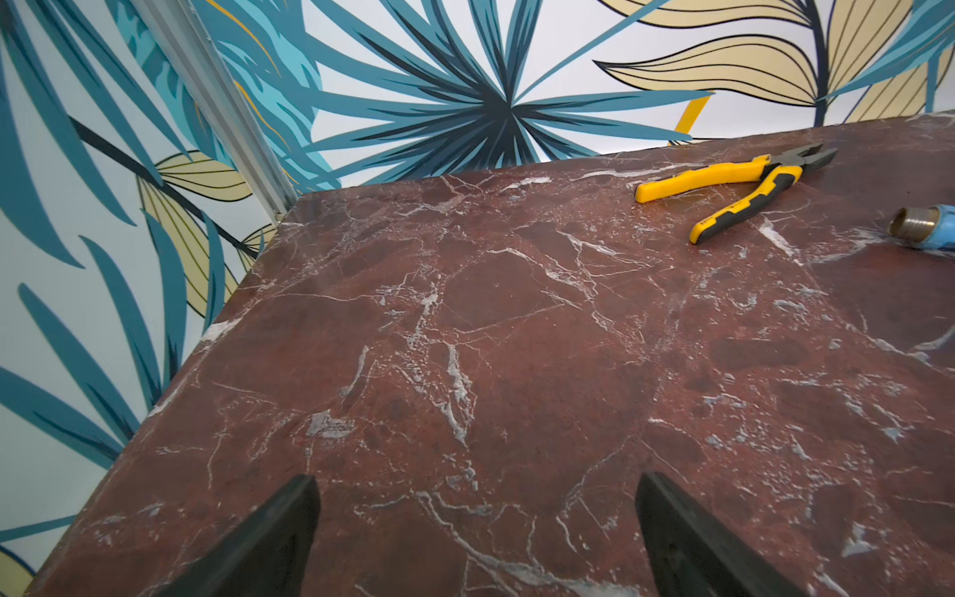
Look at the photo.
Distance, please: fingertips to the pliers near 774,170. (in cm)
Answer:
About 35.3 cm
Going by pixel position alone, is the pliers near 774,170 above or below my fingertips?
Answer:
Above
